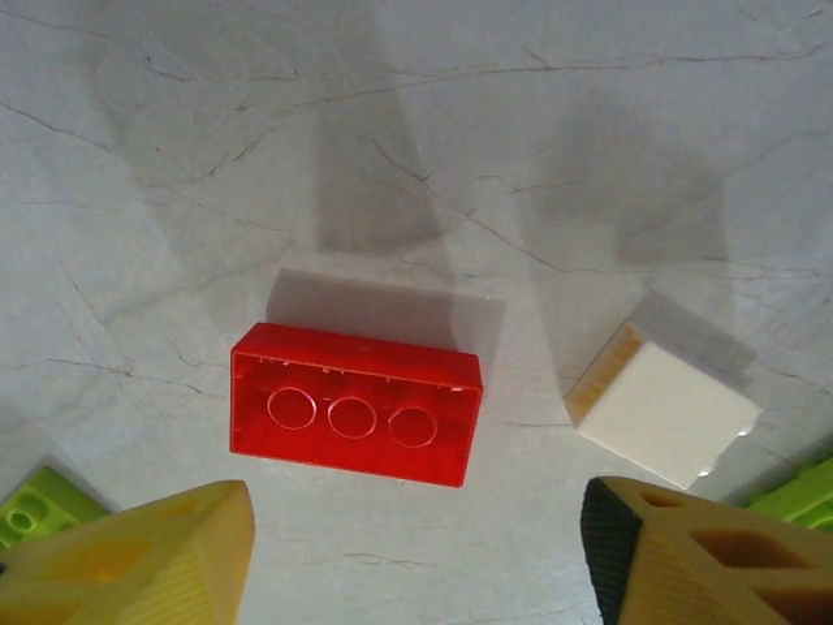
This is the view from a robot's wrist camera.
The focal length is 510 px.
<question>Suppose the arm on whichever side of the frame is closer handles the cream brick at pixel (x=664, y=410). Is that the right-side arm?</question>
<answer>Yes</answer>
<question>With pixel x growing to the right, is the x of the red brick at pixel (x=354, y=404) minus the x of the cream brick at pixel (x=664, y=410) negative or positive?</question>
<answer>Negative</answer>
